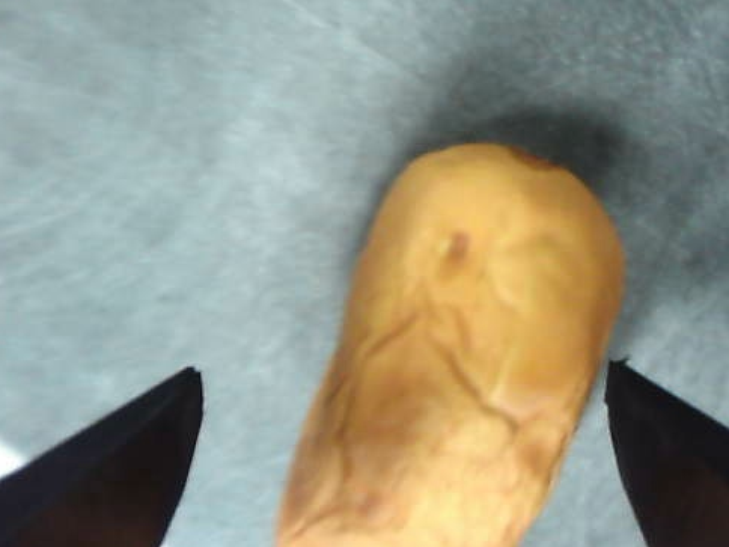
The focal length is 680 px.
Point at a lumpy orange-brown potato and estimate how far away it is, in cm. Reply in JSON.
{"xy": [487, 294], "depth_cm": 10.9}
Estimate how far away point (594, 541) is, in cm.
16.5
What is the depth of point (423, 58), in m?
0.145
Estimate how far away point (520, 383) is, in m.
0.108
